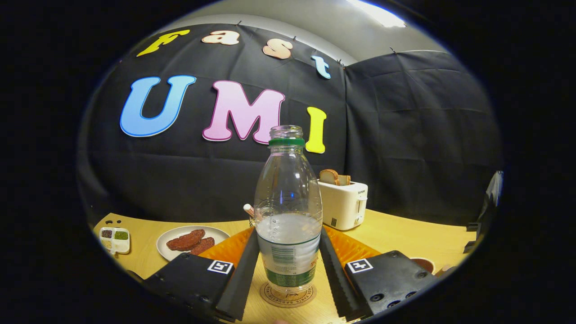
(1) Compute the depth of the uncapped bottle seen at (288, 211) in camera coordinates.
a. 10.3 centimeters
b. 7.3 centimeters
Solution: a
(2) Could you check if the surface at (355, 262) is closer to the camera than 5 centimeters?
a. Yes
b. No
Solution: b
(3) Checking: how far is the uncapped bottle seen at (288, 211) from the surface at (405, 97)?
a. 206.0 centimeters
b. 118.4 centimeters
c. 358.3 centimeters
Solution: b
(4) Work out which of the surface at (201, 75) and the surface at (405, 97) is closer to the camera.
a. the surface at (405, 97)
b. the surface at (201, 75)
Solution: b
(5) What is the depth value of the surface at (328, 219)?
a. 43.9 centimeters
b. 11.9 centimeters
c. 6.2 centimeters
d. 22.9 centimeters
Solution: a
(6) Range to the surface at (384, 132)?
a. 28.8 centimeters
b. 49.6 centimeters
c. 146.5 centimeters
d. 85.2 centimeters
Solution: d
